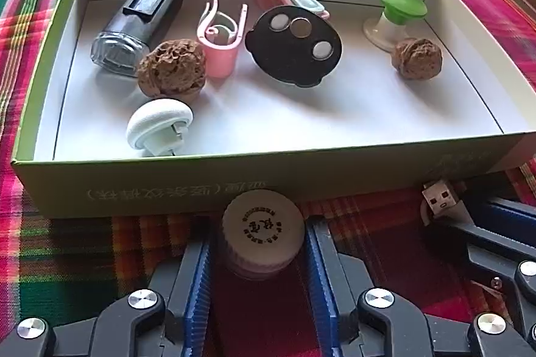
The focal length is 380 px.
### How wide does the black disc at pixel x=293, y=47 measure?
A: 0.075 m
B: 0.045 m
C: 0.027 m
B: 0.045 m

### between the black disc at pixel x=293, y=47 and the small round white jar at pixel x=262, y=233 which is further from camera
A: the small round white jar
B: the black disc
B: the black disc

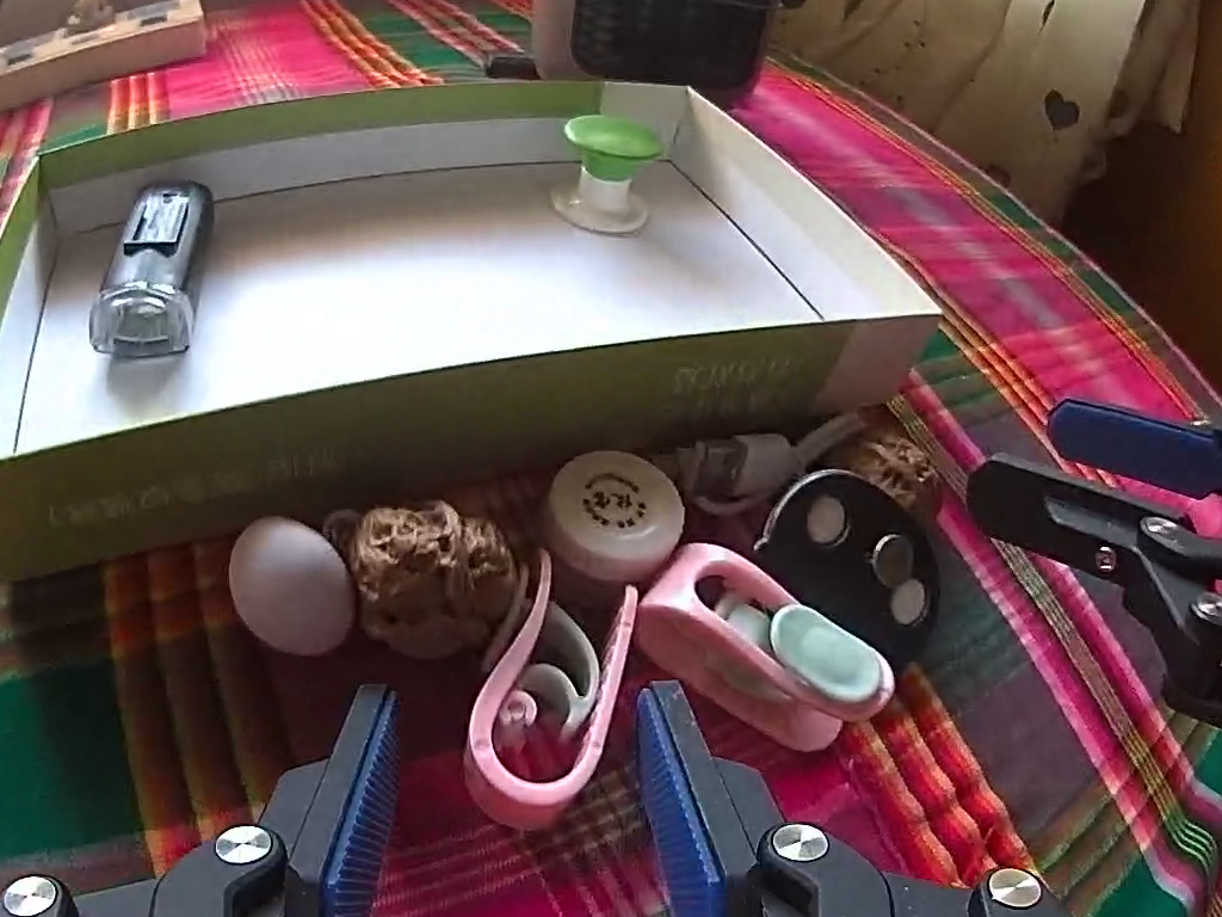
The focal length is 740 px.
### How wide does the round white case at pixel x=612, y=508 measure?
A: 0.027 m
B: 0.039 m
A: 0.027 m

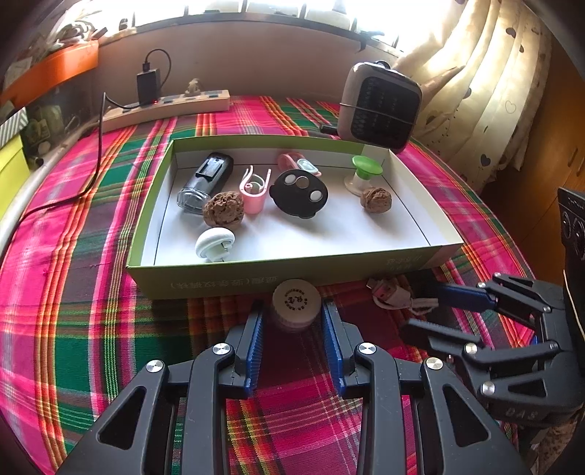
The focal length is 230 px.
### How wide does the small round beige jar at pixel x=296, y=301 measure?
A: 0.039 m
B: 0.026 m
B: 0.026 m

